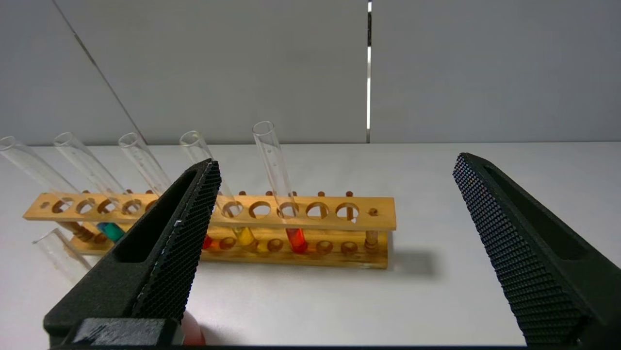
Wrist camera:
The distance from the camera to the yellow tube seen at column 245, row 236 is 359 mm.
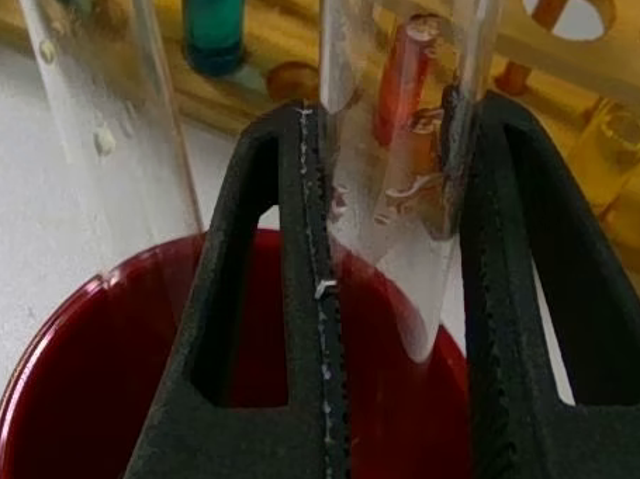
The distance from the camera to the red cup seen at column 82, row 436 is 169 mm.
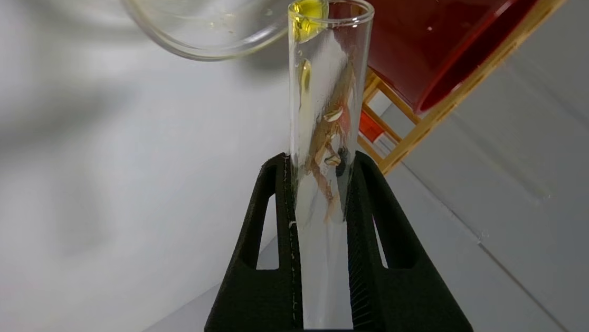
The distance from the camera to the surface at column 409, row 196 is 543 mm.
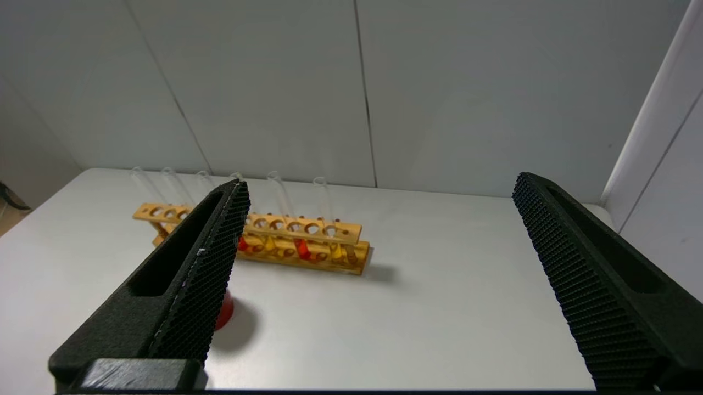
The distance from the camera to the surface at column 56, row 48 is 701 mm.
